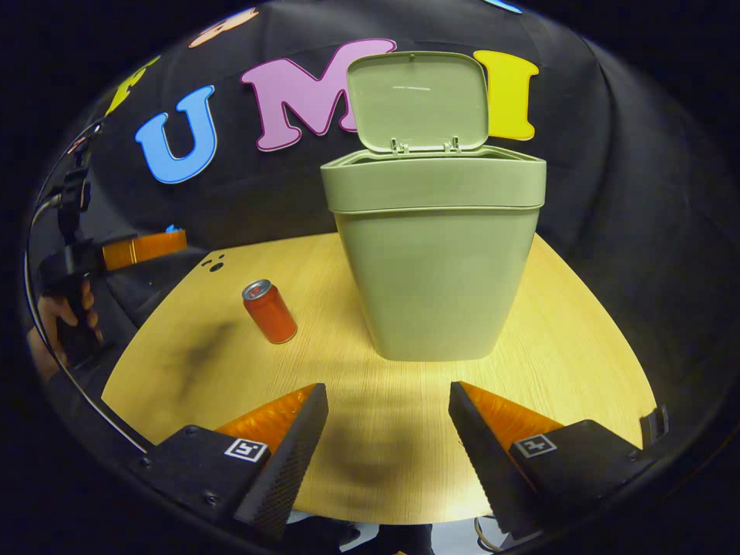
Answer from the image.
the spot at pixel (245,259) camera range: 713 millimeters
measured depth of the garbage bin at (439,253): 207 millimeters
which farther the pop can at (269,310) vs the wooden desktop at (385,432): The pop can
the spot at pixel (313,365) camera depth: 352 millimeters
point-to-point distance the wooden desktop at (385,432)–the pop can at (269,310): 256 millimeters
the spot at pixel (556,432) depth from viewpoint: 57 millimeters
